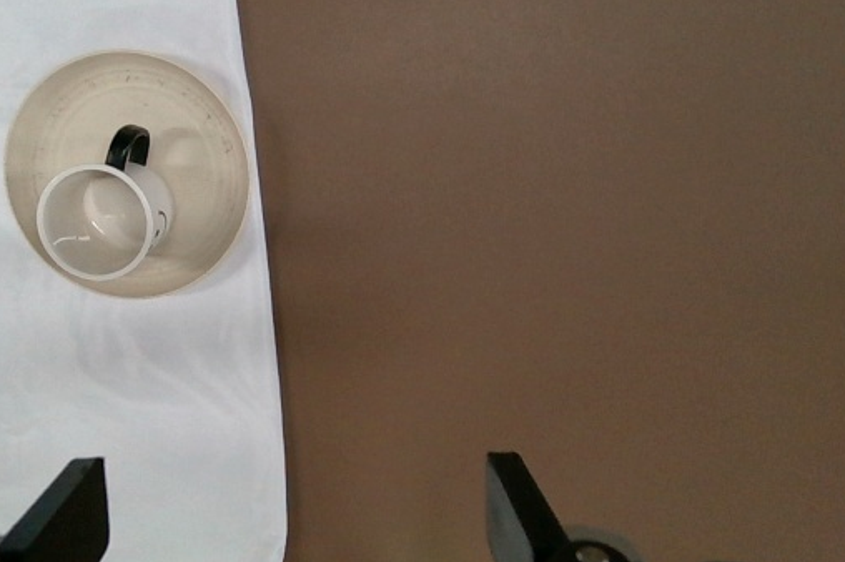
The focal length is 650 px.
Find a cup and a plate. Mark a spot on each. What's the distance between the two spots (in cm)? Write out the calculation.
Cup: pixel (105, 216), depth ≈ 61.1 cm
Plate: pixel (67, 120), depth ≈ 59.8 cm
Offset across the image ≈ 9.5 cm
Depth offset = 61.1 - 59.8 = 1.3 cm
Straight-line distance = sqrt(offset across the image^2 + depth offset^2) = sqrt(9.5^2 + 1.3^2) = 9.6 cm
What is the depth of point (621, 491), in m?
0.651
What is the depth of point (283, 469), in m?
0.653
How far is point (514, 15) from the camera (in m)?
0.576
